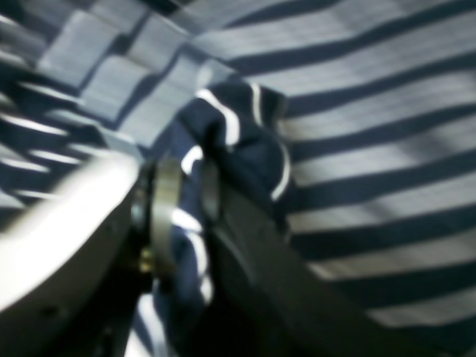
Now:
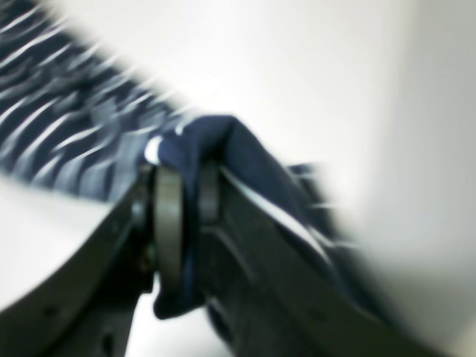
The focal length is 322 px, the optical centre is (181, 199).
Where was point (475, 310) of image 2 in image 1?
out of view
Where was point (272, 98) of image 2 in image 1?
out of view
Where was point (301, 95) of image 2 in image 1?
out of view
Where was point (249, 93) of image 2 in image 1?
out of view
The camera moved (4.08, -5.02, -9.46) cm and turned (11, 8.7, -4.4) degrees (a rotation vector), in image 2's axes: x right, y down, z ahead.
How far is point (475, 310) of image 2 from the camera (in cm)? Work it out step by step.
Same point in image 1: out of view, so can't triangulate
Depth by eye ~ 26.5 cm
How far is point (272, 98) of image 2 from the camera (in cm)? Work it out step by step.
Same point in image 1: out of view, so can't triangulate
Depth by eye ~ 35.3 cm
